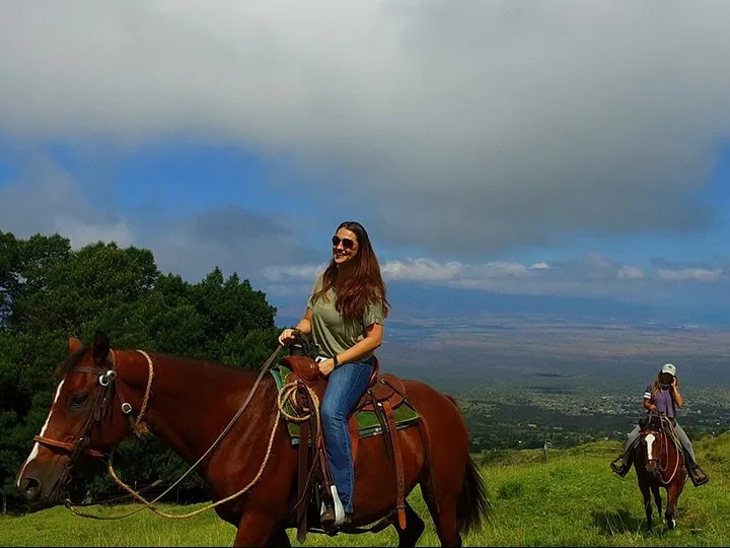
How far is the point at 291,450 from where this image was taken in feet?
16.2

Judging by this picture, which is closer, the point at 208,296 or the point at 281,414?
the point at 281,414

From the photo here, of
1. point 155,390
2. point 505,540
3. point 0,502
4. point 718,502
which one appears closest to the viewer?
point 155,390

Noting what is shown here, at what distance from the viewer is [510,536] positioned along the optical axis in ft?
22.2

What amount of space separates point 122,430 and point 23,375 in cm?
3043

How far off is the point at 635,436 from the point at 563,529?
498 cm

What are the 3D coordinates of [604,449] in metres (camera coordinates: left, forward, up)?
(-11.41, 31.36, -8.35)

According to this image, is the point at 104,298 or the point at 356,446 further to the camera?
the point at 104,298

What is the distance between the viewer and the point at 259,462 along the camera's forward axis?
4809 millimetres

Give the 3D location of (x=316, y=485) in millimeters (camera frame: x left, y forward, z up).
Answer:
(369, 4949, -1610)

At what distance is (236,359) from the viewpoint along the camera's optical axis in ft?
102

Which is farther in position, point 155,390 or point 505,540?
point 505,540

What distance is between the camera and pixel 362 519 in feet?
17.0

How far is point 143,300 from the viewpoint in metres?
35.1

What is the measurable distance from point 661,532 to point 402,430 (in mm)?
6860

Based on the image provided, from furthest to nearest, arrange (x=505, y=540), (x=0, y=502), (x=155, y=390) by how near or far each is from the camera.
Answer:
(x=0, y=502)
(x=505, y=540)
(x=155, y=390)

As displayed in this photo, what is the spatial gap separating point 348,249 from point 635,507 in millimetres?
10476

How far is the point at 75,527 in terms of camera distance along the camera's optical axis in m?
20.9

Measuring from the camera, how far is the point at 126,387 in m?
4.66

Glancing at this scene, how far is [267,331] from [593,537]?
28.2 metres

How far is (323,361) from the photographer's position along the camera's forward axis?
5.13 meters

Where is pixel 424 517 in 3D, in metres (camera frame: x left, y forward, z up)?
(-1.03, 11.36, -4.22)

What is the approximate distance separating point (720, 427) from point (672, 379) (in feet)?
126
